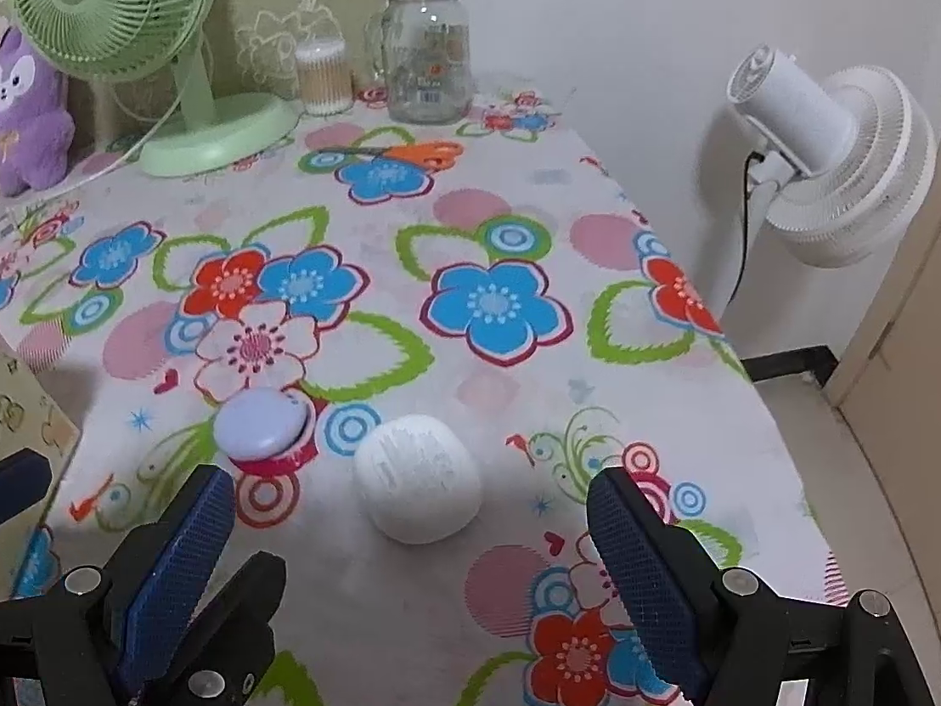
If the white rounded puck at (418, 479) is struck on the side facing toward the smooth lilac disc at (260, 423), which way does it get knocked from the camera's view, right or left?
right

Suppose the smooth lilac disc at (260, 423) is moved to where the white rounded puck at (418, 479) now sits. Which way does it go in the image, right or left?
right

